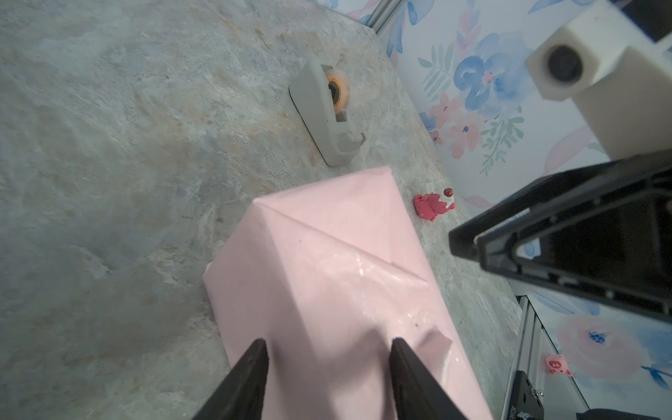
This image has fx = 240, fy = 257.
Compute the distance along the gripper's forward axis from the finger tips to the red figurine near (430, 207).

284 mm or so.

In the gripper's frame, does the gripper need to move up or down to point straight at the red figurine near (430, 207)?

It's down.

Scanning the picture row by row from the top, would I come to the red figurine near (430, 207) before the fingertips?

Yes.

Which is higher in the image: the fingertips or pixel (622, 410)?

In the image, the fingertips appear higher than pixel (622, 410).

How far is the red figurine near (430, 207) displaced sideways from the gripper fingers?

162 mm right.

